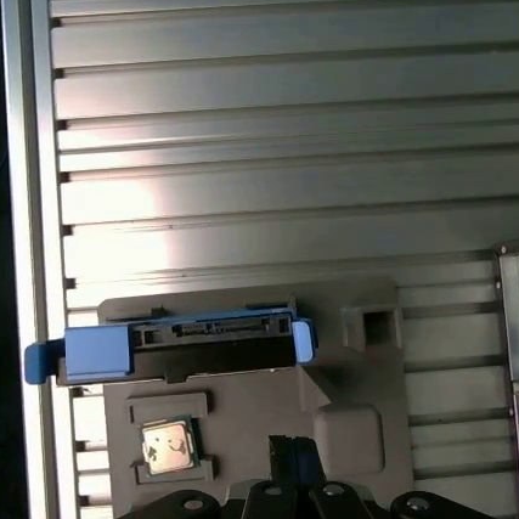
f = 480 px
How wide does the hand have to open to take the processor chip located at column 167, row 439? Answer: 3.6 cm
